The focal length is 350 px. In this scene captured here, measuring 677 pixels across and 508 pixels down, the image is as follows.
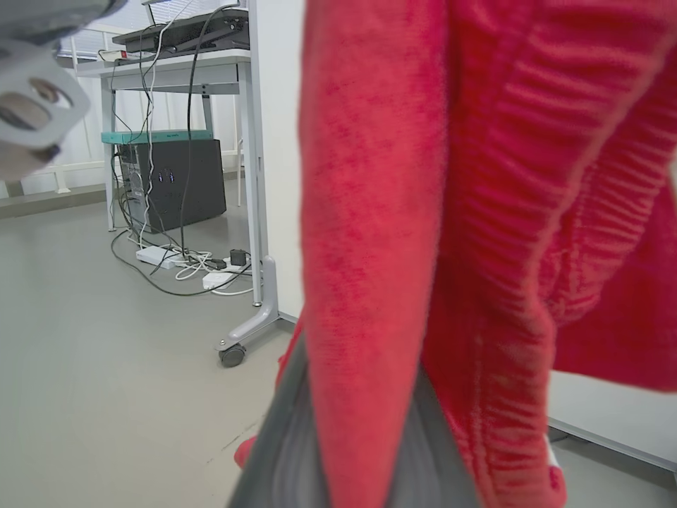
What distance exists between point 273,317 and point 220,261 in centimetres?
56.9

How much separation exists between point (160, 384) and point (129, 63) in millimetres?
1015

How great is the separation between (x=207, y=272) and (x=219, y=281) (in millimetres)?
124

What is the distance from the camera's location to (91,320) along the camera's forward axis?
1115 millimetres

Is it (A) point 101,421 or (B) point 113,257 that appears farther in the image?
(B) point 113,257

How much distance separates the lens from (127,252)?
163.8 centimetres

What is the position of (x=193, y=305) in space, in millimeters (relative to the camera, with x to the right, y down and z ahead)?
(-492, 174, 1199)

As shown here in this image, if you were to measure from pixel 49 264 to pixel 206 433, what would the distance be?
1283 mm

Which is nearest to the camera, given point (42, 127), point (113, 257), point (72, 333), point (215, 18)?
point (42, 127)

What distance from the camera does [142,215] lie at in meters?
1.809

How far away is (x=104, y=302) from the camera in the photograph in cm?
122.2

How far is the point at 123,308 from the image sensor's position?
117.7 centimetres

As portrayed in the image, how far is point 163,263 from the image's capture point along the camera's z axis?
4.947ft

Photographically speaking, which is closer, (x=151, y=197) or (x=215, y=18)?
(x=215, y=18)

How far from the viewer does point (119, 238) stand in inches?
71.74

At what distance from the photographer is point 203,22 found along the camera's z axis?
91.7 cm

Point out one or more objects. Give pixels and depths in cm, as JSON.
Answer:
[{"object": "dark computer case", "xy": [175, 180], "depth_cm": 187.2}]

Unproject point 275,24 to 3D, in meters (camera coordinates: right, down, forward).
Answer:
(-0.137, -0.497, 0.742)
